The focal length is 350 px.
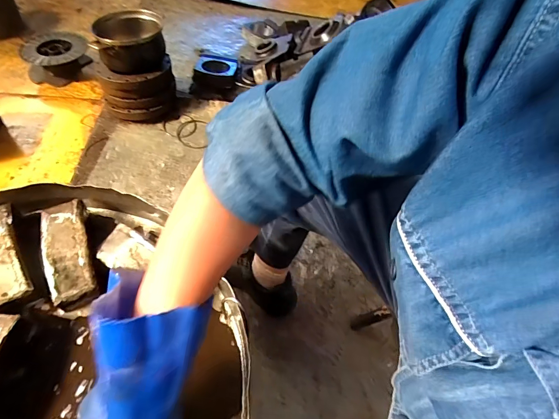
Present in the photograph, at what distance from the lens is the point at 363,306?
3.054ft

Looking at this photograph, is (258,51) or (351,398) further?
(258,51)

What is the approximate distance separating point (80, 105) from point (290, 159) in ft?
4.105

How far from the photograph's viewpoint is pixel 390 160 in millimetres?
211

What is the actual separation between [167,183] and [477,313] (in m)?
0.935

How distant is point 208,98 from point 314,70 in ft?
3.530

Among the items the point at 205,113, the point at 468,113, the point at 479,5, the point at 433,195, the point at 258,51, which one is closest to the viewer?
the point at 479,5

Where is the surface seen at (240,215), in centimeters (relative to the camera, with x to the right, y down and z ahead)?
(-3.3, 0.4, 28.0)

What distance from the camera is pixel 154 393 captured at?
0.282m

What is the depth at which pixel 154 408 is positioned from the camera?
28.5 centimetres

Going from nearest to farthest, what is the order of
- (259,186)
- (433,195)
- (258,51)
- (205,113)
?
1. (433,195)
2. (259,186)
3. (205,113)
4. (258,51)

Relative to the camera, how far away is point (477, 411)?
25.6 centimetres

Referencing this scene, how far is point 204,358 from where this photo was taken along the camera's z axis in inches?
19.16

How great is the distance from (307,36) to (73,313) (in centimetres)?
117.8

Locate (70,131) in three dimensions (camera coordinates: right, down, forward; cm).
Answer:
(-74.1, -27.6, 111.6)

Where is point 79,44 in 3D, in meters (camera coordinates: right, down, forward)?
(-0.860, -0.710, 1.320)

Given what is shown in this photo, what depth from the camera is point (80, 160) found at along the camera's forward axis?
1.008m

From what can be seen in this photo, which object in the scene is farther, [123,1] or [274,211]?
[123,1]

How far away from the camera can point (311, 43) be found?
1.234m

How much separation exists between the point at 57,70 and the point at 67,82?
0.066 metres

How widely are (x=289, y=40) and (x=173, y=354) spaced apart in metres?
1.377

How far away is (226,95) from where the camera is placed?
4.145 feet

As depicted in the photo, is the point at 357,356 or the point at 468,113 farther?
the point at 357,356
